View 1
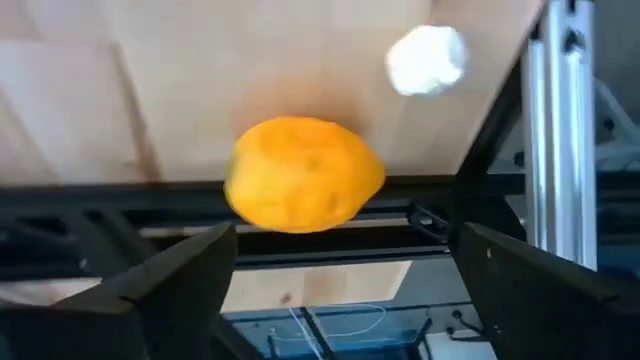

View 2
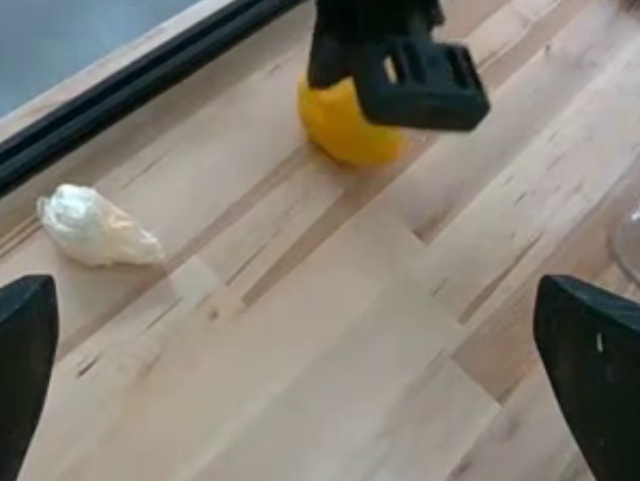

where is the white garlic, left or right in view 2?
Left.

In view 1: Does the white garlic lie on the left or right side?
Right.

